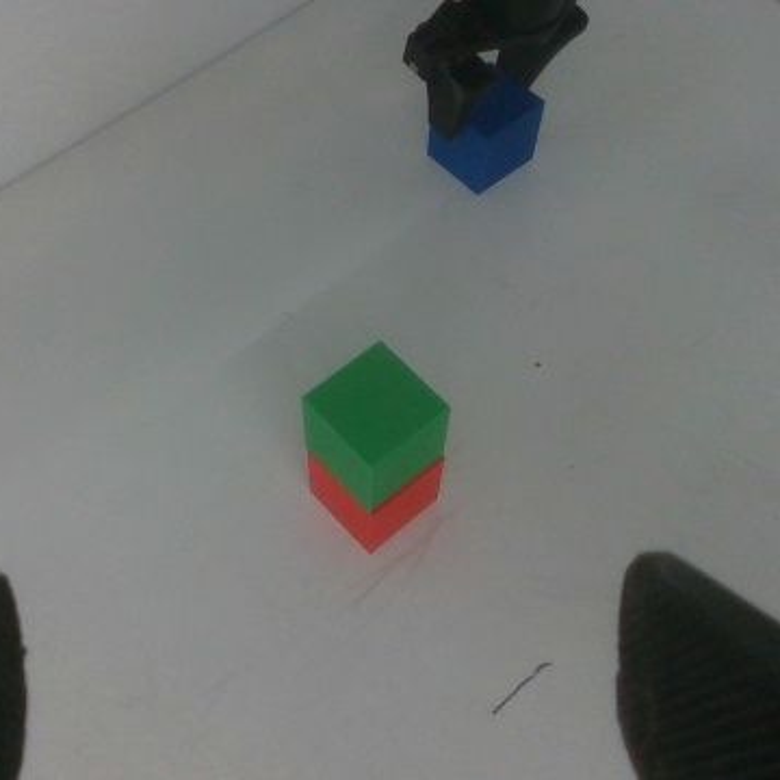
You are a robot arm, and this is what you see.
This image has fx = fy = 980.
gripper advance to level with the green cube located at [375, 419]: 0.298 m.
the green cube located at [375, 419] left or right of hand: Right.
